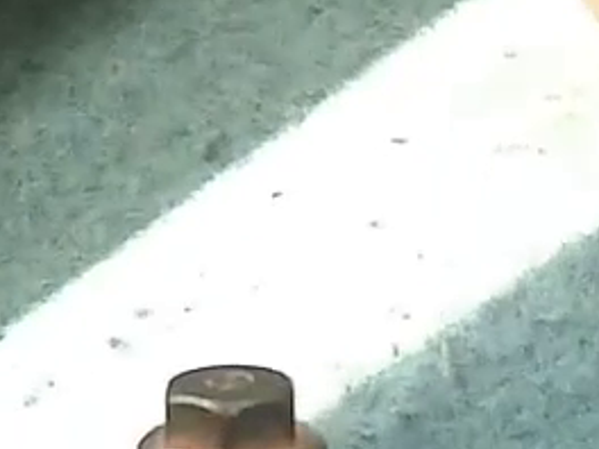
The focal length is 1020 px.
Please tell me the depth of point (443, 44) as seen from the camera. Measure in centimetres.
35.3 cm
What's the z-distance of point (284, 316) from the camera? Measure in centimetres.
31.8 cm
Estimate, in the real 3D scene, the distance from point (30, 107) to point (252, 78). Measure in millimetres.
86 mm
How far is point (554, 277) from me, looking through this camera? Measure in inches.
12.0 in
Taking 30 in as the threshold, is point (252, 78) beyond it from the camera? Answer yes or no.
No
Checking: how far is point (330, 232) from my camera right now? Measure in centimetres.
32.9 cm
